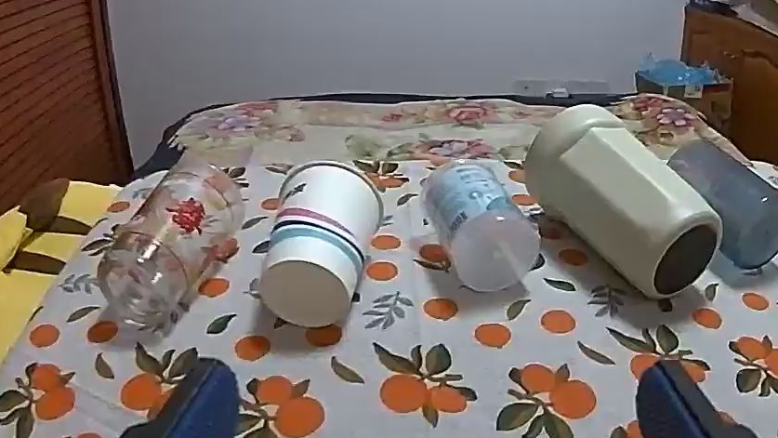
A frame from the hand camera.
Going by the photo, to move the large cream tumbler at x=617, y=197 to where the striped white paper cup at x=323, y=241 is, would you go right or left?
Left
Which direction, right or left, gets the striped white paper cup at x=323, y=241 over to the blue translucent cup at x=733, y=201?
Right
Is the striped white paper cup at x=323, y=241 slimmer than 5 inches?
Yes
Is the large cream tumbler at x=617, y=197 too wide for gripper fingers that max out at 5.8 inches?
No
